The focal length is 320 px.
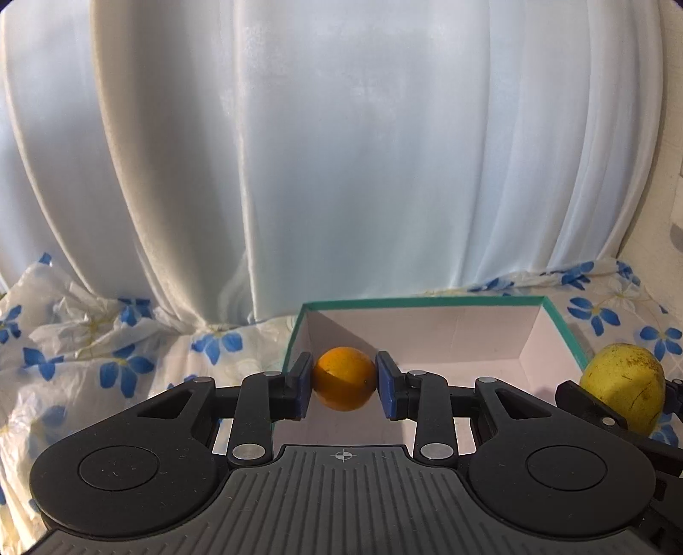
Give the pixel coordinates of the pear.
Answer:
[625,390]

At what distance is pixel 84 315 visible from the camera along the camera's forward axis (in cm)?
36.3

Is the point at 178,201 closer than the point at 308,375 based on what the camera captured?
No

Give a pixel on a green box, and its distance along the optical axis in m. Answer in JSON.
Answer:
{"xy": [426, 304], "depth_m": 0.337}

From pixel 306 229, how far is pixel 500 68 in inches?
12.62

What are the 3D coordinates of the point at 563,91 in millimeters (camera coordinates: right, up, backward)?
(298, 256, -293)

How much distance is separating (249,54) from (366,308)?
0.29 meters

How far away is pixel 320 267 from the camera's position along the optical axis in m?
0.43

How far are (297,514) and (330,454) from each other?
0.02 meters

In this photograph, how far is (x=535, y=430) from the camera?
6.1 cm

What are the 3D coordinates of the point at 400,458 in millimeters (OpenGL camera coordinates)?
(12, -37, -59)

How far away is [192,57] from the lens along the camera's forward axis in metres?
0.24

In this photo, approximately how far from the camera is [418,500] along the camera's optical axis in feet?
0.15

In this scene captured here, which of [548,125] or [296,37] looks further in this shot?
[548,125]

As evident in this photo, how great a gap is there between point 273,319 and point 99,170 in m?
0.33

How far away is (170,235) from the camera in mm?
356

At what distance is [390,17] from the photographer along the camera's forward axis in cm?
24.9

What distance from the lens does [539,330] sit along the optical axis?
328 millimetres

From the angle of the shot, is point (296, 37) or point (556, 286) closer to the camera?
point (296, 37)
